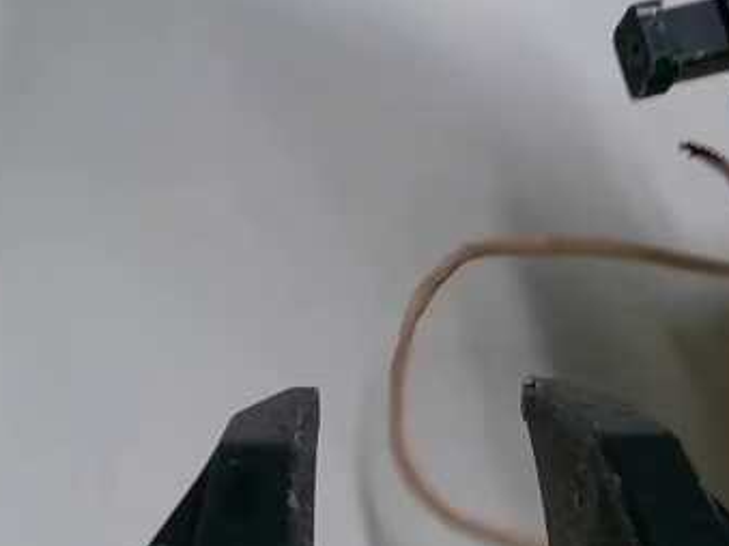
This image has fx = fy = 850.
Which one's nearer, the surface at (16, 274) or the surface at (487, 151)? surface at (16, 274)
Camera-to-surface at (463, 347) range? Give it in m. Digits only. 0.191
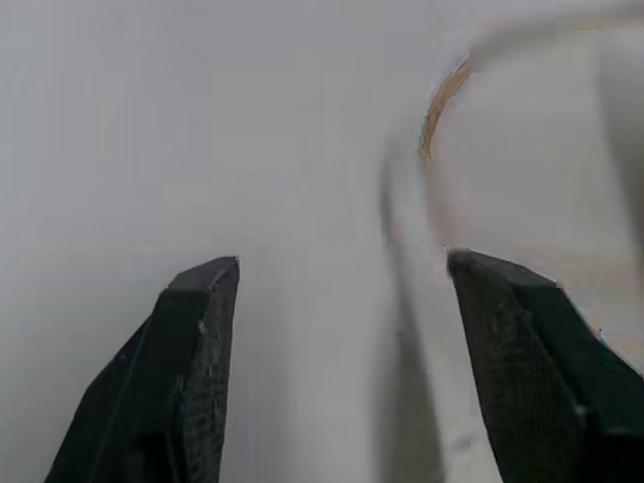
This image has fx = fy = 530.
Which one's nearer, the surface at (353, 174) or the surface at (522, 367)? surface at (522, 367)
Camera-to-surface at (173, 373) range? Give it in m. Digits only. 0.065
